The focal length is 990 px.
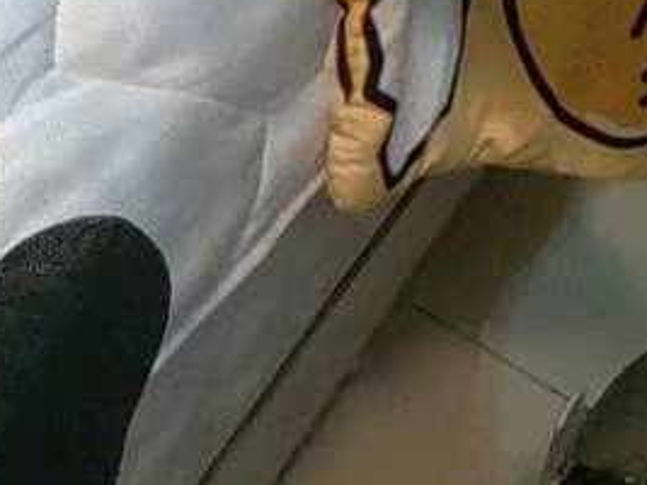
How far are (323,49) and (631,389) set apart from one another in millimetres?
234

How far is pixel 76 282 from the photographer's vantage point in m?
0.085

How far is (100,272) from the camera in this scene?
88 mm

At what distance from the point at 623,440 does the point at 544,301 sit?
17.82 inches

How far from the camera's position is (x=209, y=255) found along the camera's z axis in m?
0.358

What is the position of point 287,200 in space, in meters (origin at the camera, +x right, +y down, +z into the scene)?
(-0.014, -0.017, 0.392)

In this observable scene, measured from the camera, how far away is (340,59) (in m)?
0.373

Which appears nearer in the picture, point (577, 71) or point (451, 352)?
point (577, 71)

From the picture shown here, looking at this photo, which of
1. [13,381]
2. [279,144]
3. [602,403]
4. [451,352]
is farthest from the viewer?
[451,352]

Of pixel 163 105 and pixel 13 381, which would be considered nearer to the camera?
pixel 13 381

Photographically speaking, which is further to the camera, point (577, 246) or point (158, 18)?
point (577, 246)

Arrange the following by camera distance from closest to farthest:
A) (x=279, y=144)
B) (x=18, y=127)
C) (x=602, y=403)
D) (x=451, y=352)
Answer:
(x=18, y=127) → (x=279, y=144) → (x=602, y=403) → (x=451, y=352)

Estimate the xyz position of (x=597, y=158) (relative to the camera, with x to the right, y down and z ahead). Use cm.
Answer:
(12.9, -3.9, 45.9)

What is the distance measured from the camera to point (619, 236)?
3.151 ft

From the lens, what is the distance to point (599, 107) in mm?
442

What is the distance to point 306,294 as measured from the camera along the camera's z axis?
0.510 metres

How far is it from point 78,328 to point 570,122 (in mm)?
388

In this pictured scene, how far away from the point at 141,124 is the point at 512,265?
2.181 feet

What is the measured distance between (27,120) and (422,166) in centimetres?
17.3

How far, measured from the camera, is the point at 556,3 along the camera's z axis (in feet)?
1.331

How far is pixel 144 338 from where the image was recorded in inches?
3.87

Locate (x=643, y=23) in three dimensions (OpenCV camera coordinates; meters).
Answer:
(0.141, -0.096, 0.423)

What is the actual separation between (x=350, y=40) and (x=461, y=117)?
0.071 meters
